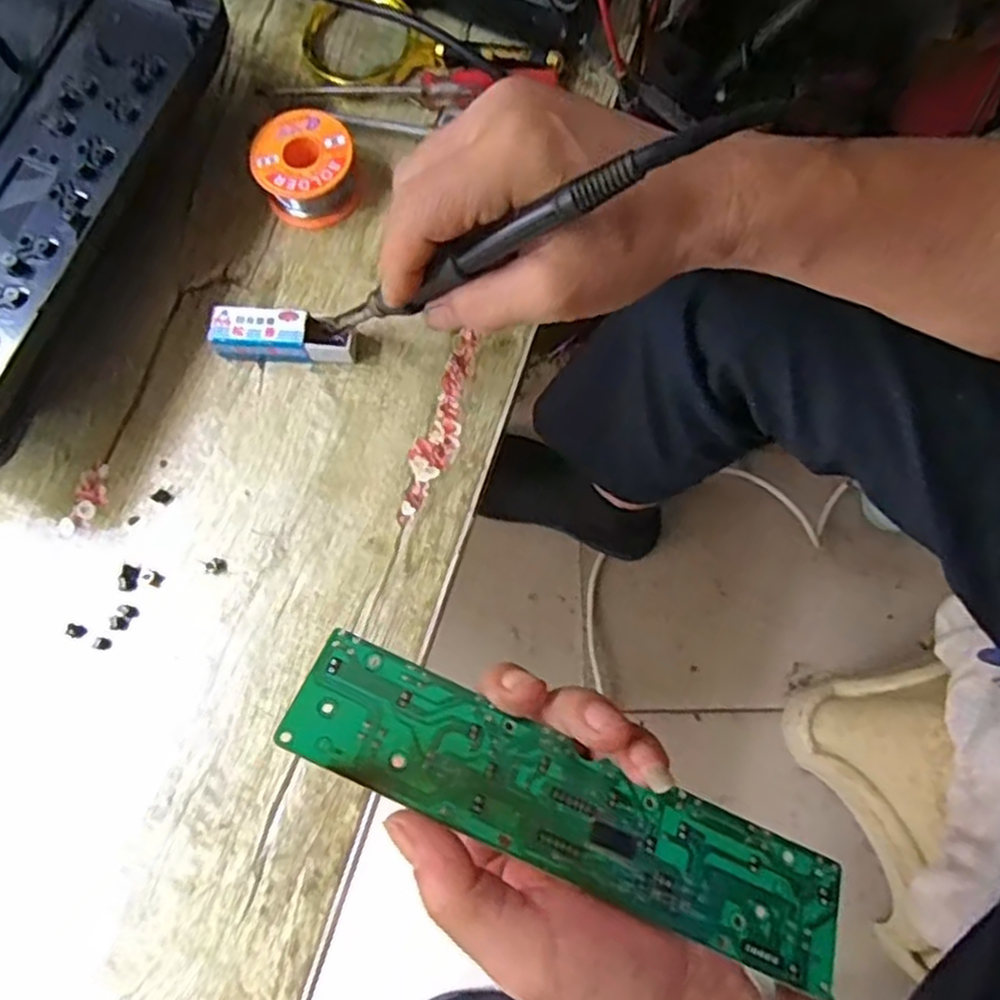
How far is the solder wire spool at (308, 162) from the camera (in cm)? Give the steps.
Edges: (301, 108), (302, 229)
True size: about 6.6 cm
Size in the image = sqrt((302 - 301)^2 + (229 - 108)^2) = 121 px
Focal length: about 750 px
Distance = focal length * true size / size in the image = 750 * 6.6 / 121 = 40.9 cm
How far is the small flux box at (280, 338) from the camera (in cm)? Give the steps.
Edges: (207, 332), (355, 339)
True size: about 7.9 cm
Size in the image = sqrt((355 - 207)^2 + (339 - 332)^2) = 148 px
Distance = focal length * true size / size in the image = 750 * 7.9 / 148 = 40.0 cm
